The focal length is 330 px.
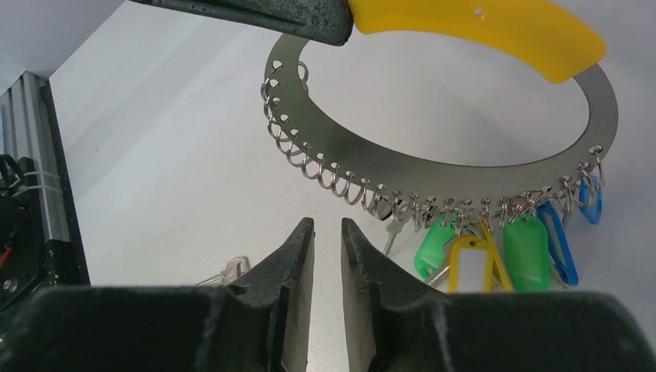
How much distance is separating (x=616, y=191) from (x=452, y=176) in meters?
0.120

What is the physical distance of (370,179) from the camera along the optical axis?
0.131m

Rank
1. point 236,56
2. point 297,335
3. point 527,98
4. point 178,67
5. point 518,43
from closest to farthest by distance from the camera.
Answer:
point 297,335
point 518,43
point 527,98
point 236,56
point 178,67

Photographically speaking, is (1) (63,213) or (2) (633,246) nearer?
(2) (633,246)

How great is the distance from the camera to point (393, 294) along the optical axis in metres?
0.073

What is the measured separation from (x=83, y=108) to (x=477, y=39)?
51.8 cm

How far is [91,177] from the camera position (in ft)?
1.265

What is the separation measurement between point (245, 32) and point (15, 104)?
445 mm

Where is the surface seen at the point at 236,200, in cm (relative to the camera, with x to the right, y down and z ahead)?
(-8.3, 1.2, 29.0)

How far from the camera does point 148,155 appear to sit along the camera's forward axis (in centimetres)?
35.9

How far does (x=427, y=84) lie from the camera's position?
255mm

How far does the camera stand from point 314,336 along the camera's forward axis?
22.4cm

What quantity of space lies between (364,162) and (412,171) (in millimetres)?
21

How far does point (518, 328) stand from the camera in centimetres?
3.1

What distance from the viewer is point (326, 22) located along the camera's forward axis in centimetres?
10.6

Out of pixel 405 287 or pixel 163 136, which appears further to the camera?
pixel 163 136

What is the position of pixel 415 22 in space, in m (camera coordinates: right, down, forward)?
(0.026, -0.052, 0.104)

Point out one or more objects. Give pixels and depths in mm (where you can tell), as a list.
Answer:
- silver key (227,270): 268 mm
- yellow band (480,27)
